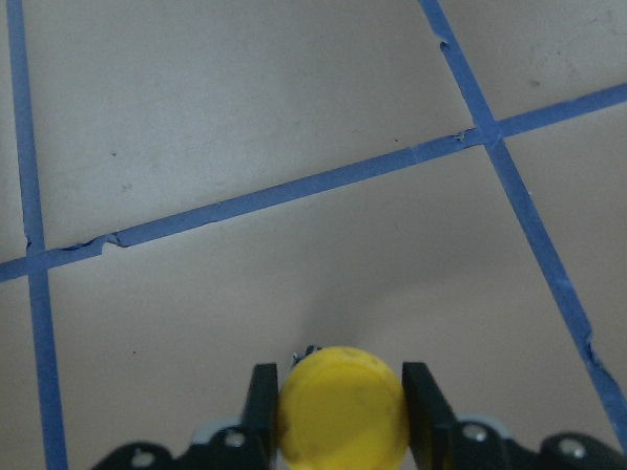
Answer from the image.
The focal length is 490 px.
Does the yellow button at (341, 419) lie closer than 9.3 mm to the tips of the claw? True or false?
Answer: False
